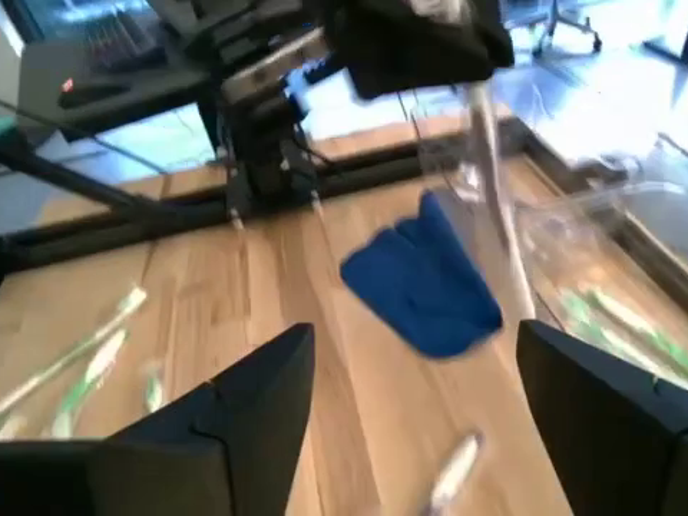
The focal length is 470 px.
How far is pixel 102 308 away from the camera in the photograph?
548mm

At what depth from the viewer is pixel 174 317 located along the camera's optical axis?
521mm

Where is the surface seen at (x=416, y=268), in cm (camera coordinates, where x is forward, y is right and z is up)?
(51.0, 8.1, -1.2)

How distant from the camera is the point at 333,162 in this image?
2.187 ft

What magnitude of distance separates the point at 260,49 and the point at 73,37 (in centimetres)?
119.0

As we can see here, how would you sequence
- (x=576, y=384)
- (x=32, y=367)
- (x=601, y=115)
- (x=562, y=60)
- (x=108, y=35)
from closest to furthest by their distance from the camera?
(x=576, y=384), (x=32, y=367), (x=108, y=35), (x=601, y=115), (x=562, y=60)

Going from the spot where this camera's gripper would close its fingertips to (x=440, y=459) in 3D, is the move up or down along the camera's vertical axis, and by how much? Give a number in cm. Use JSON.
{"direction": "down", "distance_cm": 13.7}

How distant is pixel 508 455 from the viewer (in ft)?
1.13

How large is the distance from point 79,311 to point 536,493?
505 mm

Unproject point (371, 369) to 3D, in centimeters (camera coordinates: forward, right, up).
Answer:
(42.7, 2.7, -10.2)

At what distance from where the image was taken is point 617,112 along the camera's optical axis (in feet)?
7.80

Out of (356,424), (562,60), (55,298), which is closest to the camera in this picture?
(356,424)

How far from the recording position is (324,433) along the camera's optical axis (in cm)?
38.7

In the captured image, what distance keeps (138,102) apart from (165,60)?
6.03 inches

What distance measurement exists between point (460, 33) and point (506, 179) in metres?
0.46

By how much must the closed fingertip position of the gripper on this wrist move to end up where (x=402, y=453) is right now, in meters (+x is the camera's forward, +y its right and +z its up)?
(0.253, 0.027, -0.135)

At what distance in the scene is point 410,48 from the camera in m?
0.19

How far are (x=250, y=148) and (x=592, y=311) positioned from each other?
0.42 m

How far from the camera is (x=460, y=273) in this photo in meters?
0.48

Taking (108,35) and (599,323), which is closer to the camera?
(599,323)

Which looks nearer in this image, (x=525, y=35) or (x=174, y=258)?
(x=174, y=258)

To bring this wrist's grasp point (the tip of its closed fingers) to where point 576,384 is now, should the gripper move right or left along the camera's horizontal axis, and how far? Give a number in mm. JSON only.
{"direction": "right", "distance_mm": 21}

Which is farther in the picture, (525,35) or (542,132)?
(525,35)

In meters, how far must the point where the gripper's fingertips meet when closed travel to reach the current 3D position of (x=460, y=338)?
0.34

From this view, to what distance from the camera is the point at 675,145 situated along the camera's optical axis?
6.852ft

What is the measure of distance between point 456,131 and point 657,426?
0.69 meters

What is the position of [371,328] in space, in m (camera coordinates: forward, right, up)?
(0.462, 0.029, -0.070)
